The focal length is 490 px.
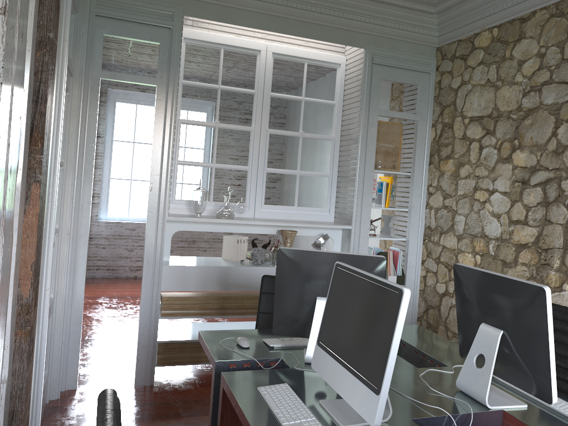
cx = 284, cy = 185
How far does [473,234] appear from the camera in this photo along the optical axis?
12.0ft

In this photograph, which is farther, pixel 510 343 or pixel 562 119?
pixel 562 119

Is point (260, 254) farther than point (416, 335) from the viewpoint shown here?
Yes

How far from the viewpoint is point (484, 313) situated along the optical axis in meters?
1.94

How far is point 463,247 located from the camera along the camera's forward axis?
3741mm

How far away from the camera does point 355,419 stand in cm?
163

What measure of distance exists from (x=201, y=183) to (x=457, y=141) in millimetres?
2045

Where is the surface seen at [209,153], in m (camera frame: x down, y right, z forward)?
(-0.26, -0.60, 3.98)

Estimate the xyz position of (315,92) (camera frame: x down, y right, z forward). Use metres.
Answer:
(-0.81, 0.28, 4.27)

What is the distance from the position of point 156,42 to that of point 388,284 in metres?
2.64

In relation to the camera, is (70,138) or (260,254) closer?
(70,138)

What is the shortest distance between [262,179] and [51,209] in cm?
217

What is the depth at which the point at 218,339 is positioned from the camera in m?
2.36

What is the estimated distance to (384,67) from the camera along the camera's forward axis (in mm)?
4075

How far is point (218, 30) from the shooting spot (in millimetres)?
4028

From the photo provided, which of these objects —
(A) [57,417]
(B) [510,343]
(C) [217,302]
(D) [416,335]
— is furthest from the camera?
(C) [217,302]

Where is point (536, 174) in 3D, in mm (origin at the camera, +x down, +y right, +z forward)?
(-71, 1619, 3153)

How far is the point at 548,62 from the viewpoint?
3.14m

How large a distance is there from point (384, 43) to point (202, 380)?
3033 mm

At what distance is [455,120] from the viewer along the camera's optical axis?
3942 mm

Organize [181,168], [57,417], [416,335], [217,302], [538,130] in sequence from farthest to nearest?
[181,168], [217,302], [538,130], [57,417], [416,335]

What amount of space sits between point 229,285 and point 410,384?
76.6 inches

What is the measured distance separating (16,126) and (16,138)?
0.12 ft
